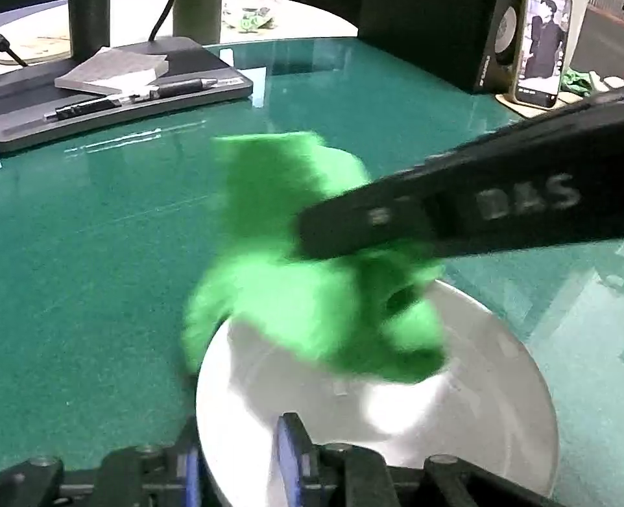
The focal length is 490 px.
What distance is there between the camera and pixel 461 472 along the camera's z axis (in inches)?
3.44

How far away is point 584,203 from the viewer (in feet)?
0.25

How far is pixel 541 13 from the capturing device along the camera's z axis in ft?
1.53

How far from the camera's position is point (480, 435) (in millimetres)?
154

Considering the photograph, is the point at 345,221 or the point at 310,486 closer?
the point at 310,486

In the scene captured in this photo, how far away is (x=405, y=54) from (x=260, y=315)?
53.3 centimetres

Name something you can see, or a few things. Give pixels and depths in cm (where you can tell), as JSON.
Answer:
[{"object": "phone", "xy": [543, 45], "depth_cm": 49.3}, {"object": "green cloth", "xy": [316, 285]}, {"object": "monitor stand", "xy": [89, 26], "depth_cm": 38.7}, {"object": "white bowl", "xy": [400, 421], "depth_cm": 16.9}]

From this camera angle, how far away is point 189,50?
455mm

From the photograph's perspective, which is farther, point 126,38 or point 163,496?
point 126,38

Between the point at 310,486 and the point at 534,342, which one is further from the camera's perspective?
the point at 534,342

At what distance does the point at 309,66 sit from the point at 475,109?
186 millimetres

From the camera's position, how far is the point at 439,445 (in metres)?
0.16

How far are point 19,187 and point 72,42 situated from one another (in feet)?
0.69

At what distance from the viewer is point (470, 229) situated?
9.5 centimetres

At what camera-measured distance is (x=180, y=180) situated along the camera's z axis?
29.8 cm

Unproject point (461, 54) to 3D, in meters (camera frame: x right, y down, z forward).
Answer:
(0.180, -0.235, 0.518)

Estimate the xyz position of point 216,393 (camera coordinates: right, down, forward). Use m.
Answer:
(-0.027, 0.041, 0.134)
